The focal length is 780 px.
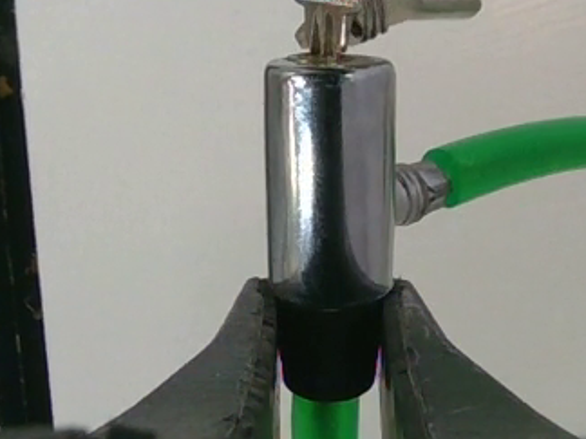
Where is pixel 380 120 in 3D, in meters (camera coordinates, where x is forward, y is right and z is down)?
(0.122, 0.014, -0.016)

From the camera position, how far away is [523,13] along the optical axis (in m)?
0.318

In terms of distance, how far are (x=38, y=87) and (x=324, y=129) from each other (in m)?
0.258

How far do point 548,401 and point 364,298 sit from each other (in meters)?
0.184

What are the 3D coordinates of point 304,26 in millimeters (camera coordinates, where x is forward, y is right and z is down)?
(125, 2, -31)

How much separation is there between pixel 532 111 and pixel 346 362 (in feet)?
0.690

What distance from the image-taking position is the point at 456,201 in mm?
145

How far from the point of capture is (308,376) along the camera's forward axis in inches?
5.10

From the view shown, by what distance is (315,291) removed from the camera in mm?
125

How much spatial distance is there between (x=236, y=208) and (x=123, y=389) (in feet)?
0.274

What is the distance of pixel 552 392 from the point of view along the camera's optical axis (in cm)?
28.2

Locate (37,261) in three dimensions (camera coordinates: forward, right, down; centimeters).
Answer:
(33.3, -10.7, 1.7)

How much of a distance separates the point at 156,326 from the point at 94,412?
41 millimetres

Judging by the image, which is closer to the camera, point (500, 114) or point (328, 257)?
point (328, 257)

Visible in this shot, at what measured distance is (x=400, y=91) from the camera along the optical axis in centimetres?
31.8

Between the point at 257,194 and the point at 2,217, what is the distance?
11.2cm

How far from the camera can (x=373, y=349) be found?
12.9 cm

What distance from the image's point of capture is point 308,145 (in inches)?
4.73

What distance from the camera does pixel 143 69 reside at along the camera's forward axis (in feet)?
1.118

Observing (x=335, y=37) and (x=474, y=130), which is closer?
(x=335, y=37)
